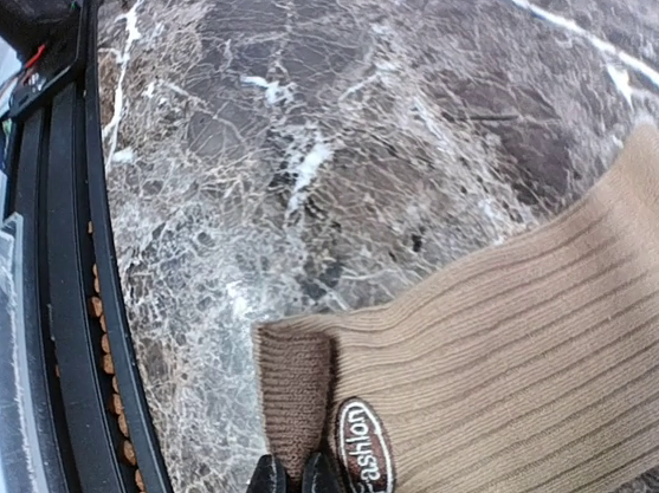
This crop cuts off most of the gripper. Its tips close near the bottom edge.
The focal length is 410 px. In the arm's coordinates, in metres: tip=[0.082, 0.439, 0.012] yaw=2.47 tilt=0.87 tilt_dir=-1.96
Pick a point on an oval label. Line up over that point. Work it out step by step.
Oval label: at (366, 460)
Spot straight below the gripper: (294, 472)
Gap right in the picture ≈ 0.018 m
Gap up in the picture ≈ 0.003 m
Picture right, in the arm's axes = (cos(yaw), sin(yaw)) = (cos(2.47), sin(2.47)) = (-0.783, 0.622)
Picture up, in the arm's axes = (-sin(yaw), cos(yaw)) = (-0.622, -0.783)
Move = gap right × picture right + gap up × picture up = 0.018 × (-0.783, 0.622) + 0.003 × (-0.622, -0.783) = (-0.016, 0.009) m
New position = tip + move = (0.082, 0.439) + (-0.016, 0.009) = (0.066, 0.448) m
Length of the move = √((-0.016)² + 0.009²) = 0.018 m
Lined up before the move (within 0.02 m)? 0.018 < 0.02, so yes
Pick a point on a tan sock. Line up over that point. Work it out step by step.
Tan sock: at (484, 402)
Spot straight below the gripper: (294, 472)
Gap right in the picture ≈ 0.048 m
Gap up in the picture ≈ 0.015 m
Picture right, in the arm's axes = (cos(yaw), sin(yaw)) = (cos(2.47), sin(2.47)) = (-0.783, 0.622)
Picture up, in the arm's axes = (-sin(yaw), cos(yaw)) = (-0.622, -0.783)
Move = gap right × picture right + gap up × picture up = 0.048 × (-0.783, 0.622) + 0.015 × (-0.622, -0.783) = (-0.047, 0.018) m
New position = tip + move = (0.082, 0.439) + (-0.047, 0.018) = (0.035, 0.457) m
Length of the move = √((-0.047)² + 0.018²) = 0.050 m
Lined up before the move (within 0.02 m)? 0.050 ≥ 0.02, so no
